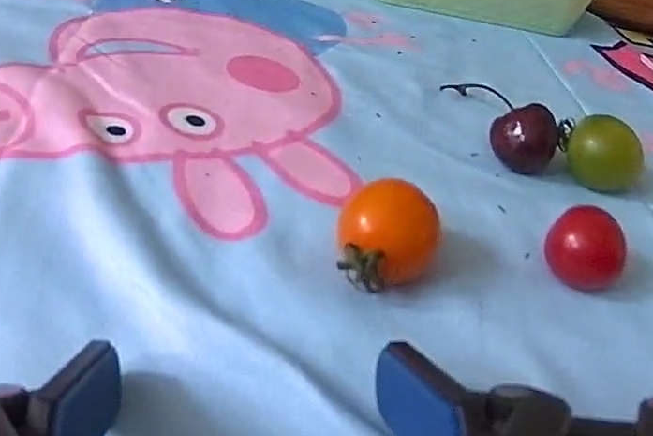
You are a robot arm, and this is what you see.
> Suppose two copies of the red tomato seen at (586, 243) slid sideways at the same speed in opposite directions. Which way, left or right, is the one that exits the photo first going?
right
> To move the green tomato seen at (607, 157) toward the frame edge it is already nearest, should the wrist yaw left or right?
left
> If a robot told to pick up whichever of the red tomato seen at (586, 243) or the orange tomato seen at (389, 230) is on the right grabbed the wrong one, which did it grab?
the orange tomato
